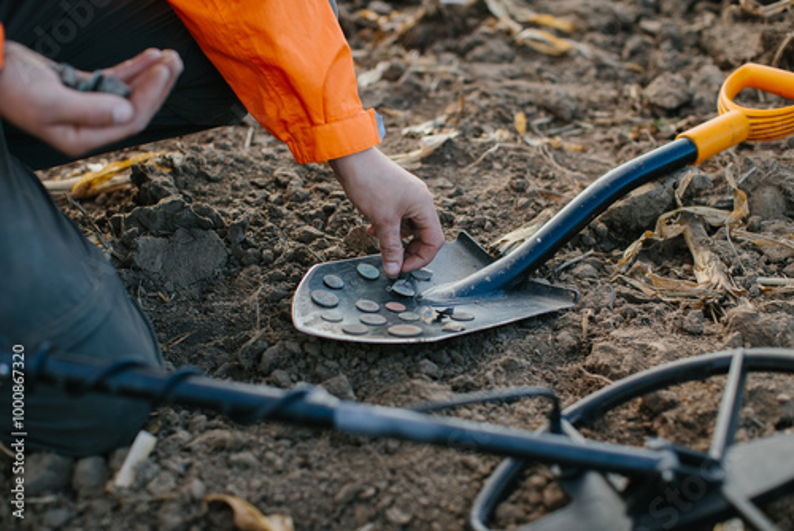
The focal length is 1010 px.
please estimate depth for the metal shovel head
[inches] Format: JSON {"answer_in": 37.2}
